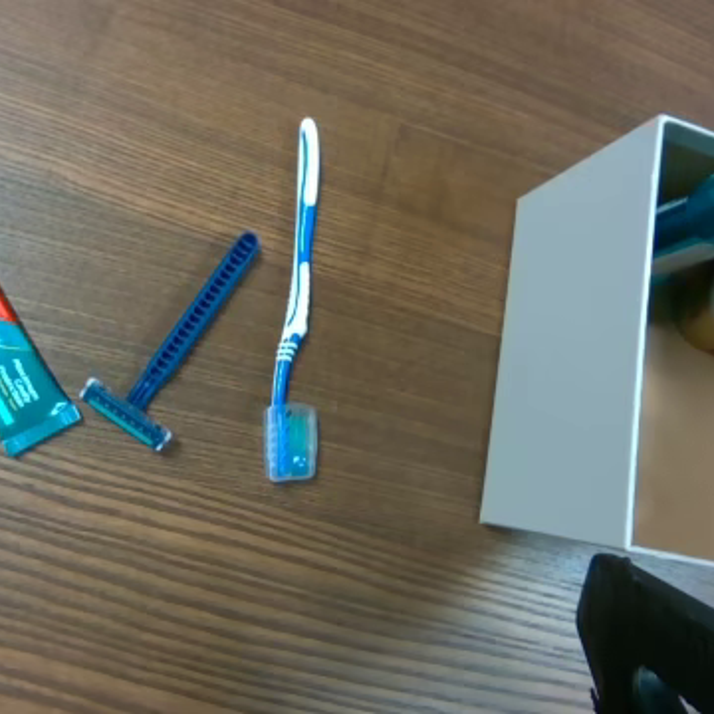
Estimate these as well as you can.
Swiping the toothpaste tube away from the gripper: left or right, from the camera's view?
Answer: left
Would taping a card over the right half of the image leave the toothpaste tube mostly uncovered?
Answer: yes
